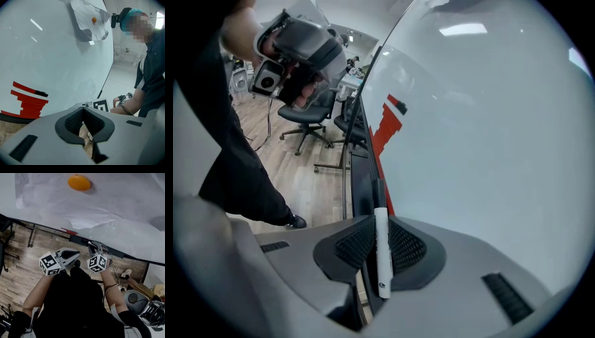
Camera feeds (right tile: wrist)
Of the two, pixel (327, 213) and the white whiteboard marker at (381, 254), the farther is pixel (327, 213).
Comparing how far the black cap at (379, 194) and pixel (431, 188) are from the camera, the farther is the black cap at (379, 194).
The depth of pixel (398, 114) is 14.6 cm.
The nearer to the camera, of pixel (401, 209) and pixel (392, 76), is pixel (401, 209).
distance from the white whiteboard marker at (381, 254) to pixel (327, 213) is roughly 90.9 cm
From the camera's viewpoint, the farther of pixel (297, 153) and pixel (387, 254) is pixel (297, 153).
